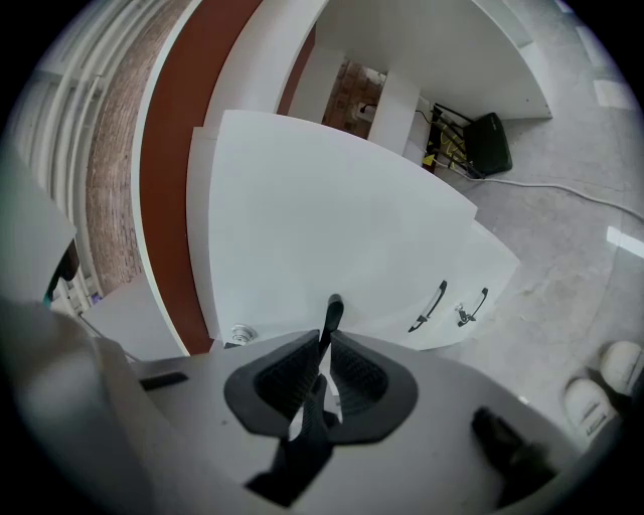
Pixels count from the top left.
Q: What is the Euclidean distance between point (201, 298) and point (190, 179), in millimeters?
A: Looks like 164 mm.
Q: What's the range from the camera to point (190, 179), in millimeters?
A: 123 mm from the camera.
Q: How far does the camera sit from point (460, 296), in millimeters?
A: Maybe 237 mm.
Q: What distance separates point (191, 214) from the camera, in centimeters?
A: It's 13.8 cm away.
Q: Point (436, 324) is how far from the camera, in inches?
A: It's 10.6 in away.
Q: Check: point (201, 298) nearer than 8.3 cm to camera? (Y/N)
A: N.
